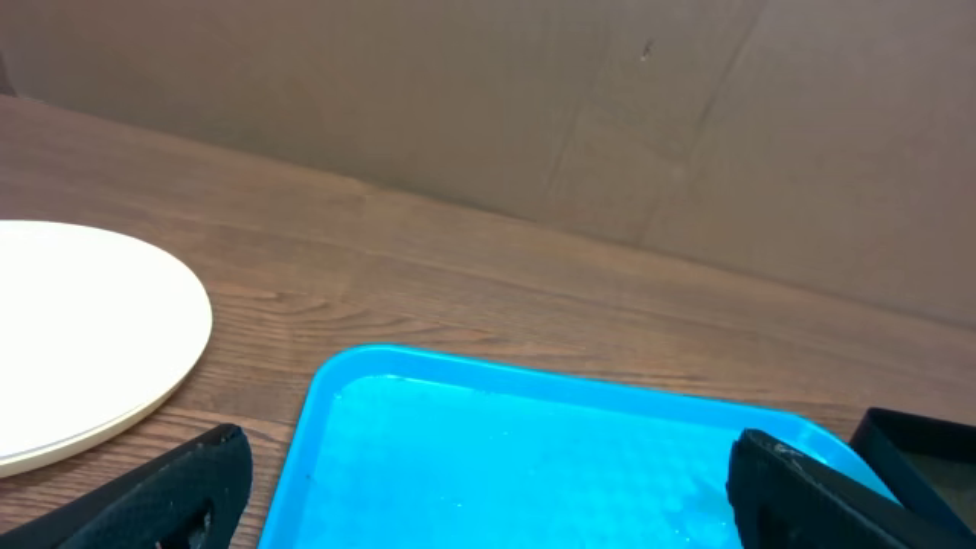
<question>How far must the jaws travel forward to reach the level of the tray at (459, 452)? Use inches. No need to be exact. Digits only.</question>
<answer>6</answer>
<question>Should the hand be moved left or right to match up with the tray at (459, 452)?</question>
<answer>left</answer>
